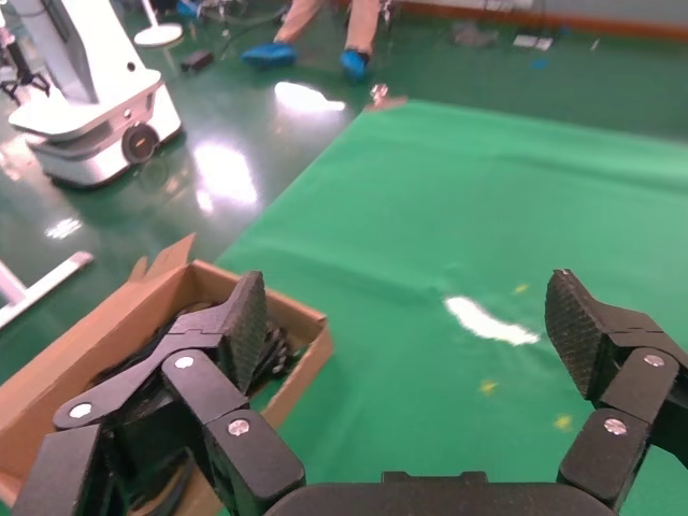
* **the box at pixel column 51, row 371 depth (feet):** 1.5
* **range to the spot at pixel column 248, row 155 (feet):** 7.1
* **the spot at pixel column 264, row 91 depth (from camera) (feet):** 8.4
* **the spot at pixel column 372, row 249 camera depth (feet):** 1.8
